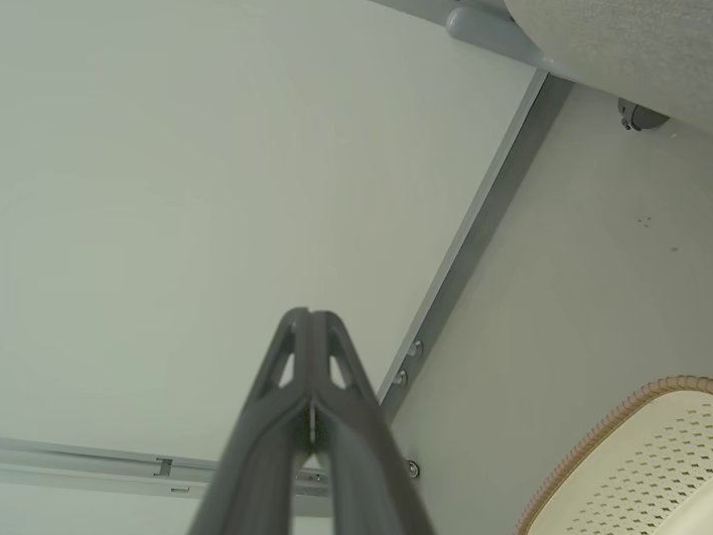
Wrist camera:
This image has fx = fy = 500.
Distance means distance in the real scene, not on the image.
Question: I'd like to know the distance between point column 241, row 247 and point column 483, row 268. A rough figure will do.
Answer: 43 centimeters

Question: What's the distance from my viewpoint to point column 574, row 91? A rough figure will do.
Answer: 79 centimeters

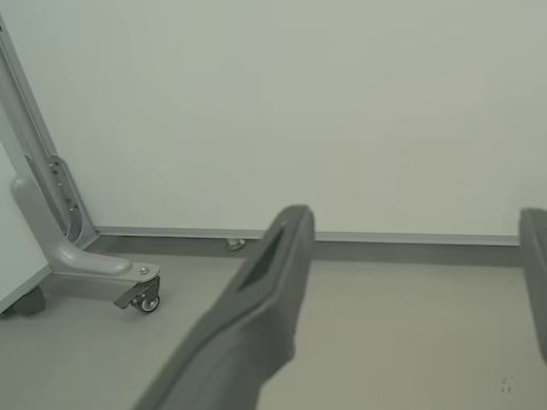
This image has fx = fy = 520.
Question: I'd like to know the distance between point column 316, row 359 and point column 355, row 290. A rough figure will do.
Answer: 16 centimeters

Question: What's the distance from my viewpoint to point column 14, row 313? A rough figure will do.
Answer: 108 centimeters

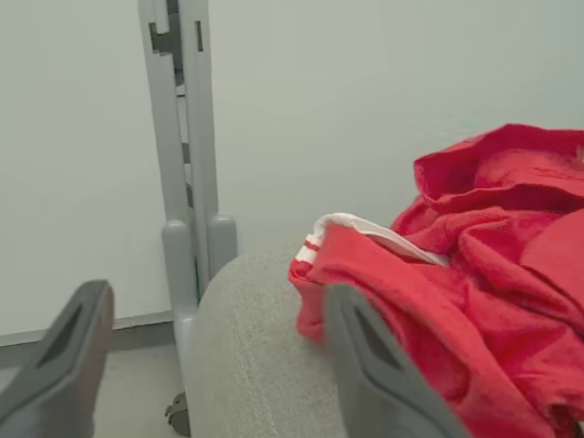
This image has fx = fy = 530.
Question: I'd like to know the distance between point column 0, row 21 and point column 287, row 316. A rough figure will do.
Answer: 49 centimeters

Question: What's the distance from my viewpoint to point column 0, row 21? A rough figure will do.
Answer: 58 centimeters

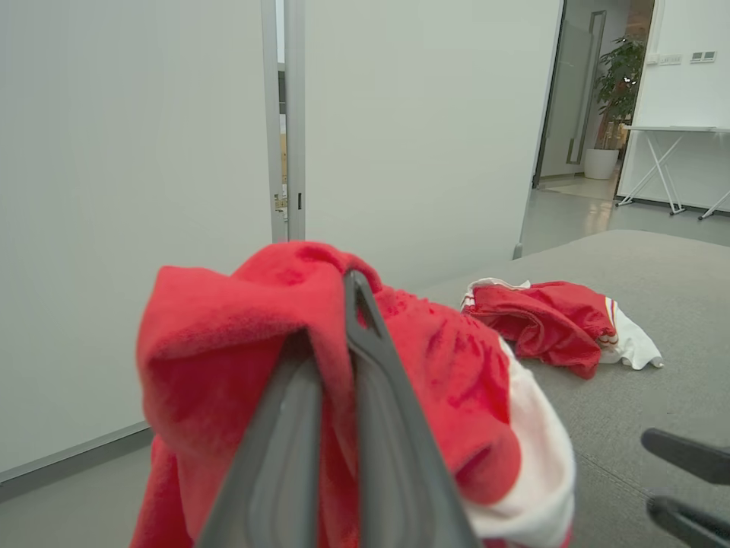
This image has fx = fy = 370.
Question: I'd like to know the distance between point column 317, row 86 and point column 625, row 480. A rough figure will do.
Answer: 76 centimeters

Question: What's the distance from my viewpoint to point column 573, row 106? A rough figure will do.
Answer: 448 centimeters

